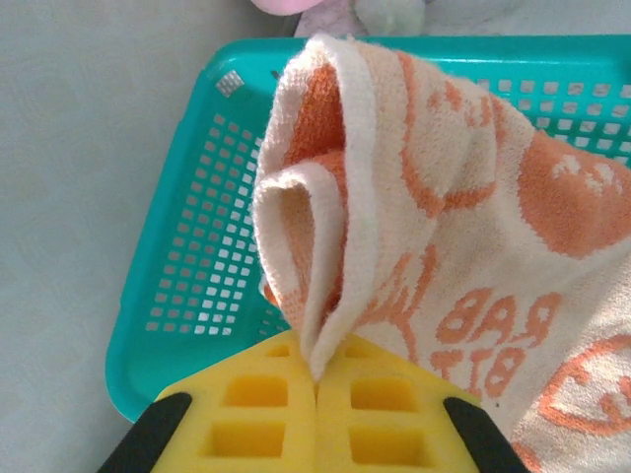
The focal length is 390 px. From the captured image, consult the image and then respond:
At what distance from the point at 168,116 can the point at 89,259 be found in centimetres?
14.1

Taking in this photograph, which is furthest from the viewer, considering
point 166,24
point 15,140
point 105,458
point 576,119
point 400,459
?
point 105,458

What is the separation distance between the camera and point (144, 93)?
321 millimetres

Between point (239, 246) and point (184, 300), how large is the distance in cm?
6.0

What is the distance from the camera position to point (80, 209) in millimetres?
300

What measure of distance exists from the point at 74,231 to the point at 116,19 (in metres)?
0.17

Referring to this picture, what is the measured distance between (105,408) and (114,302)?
0.11 metres

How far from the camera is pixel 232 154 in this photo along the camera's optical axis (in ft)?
0.98

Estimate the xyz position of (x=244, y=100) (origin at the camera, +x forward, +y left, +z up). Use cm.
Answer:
(28.8, 5.3, 10.1)

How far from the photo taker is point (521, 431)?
0.18m

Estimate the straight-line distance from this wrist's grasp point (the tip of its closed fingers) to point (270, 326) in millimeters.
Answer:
242

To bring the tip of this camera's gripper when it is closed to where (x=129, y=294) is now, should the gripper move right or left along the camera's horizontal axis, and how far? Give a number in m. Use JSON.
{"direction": "left", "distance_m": 0.126}

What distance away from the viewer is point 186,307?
0.963ft

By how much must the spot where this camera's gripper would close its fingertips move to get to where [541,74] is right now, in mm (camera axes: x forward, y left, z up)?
(87, -108, 106)

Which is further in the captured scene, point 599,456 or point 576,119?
point 576,119

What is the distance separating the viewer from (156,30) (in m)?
0.32

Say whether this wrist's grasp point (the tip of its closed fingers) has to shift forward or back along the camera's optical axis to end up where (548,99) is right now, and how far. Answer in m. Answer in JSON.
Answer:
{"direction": "forward", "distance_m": 0.099}

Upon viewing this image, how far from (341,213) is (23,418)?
1.207 feet

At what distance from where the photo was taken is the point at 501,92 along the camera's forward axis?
0.20 metres

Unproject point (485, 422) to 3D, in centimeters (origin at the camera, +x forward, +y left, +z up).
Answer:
(5.9, -2.6, -2.9)

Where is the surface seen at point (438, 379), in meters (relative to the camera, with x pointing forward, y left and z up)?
(0.070, -0.023, -0.027)

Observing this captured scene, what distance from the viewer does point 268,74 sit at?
0.875ft

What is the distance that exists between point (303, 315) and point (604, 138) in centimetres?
21.4

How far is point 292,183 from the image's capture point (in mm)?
71

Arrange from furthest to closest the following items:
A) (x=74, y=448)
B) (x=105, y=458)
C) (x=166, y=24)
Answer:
(x=105, y=458) → (x=74, y=448) → (x=166, y=24)

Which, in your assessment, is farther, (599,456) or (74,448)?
(74,448)

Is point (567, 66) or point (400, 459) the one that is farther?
point (567, 66)
